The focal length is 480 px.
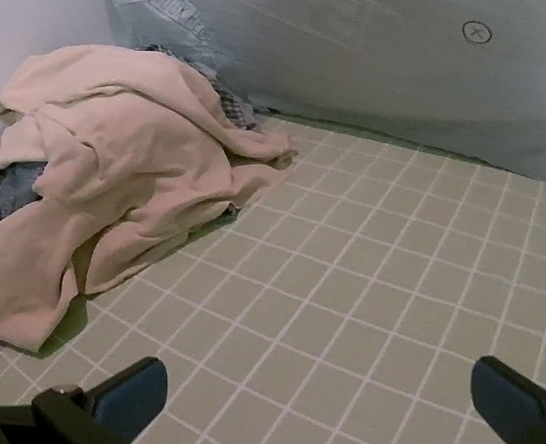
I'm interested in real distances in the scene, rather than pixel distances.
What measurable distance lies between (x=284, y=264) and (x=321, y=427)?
0.16m

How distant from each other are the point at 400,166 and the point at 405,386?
0.917ft

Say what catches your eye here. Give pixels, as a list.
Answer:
- checked cloth [236,104]

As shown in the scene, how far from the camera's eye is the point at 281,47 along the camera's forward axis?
1.849ft

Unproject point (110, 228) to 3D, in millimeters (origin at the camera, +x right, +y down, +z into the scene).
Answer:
(-152, 5, 435)

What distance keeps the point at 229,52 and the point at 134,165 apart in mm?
266

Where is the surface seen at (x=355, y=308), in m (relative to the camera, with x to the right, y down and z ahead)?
(0.064, 0.067, 0.369)

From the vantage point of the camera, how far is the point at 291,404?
1.011ft

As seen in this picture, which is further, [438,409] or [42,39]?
[42,39]

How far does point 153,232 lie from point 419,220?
0.25 meters

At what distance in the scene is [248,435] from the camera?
0.962ft

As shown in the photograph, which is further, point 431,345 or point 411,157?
point 411,157

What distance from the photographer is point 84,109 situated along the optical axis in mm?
448

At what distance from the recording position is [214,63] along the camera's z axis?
65.5cm

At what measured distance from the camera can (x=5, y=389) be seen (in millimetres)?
350

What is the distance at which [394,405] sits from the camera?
29.5 centimetres

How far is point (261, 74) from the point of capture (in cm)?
61.5

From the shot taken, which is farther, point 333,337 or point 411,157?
point 411,157
